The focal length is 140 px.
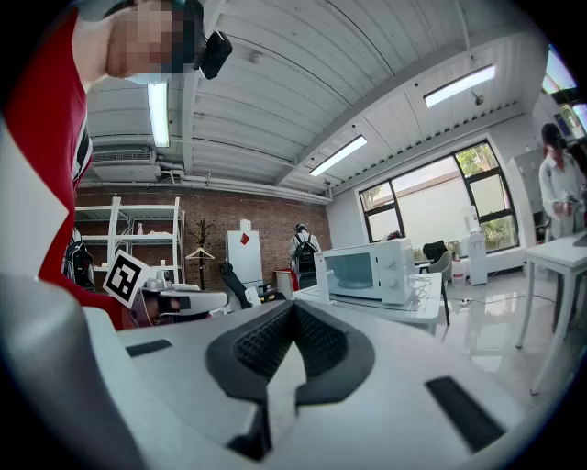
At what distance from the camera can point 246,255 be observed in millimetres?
2118

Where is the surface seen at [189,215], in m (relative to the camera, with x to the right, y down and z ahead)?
(-1.962, -0.341, 2.217)

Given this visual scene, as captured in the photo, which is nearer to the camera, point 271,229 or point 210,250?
point 210,250

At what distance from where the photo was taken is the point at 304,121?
1.696 m

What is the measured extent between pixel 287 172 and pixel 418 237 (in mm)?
3208

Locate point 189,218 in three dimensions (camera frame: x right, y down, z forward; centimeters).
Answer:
(-194.8, -27.0, 220.5)

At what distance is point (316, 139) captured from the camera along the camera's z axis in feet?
6.582

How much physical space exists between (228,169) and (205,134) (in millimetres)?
930

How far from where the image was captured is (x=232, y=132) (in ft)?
5.583

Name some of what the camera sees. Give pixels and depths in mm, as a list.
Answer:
- microwave (371, 271): 536 mm

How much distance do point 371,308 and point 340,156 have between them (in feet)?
7.377

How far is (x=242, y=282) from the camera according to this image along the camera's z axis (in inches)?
78.56

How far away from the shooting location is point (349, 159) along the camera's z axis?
2.654 metres

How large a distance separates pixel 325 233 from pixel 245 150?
300.4cm

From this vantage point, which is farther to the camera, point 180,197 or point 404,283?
point 180,197

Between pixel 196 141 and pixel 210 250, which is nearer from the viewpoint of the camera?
pixel 196 141

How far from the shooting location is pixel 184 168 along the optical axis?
1.946 metres

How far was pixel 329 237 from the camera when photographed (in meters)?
4.153
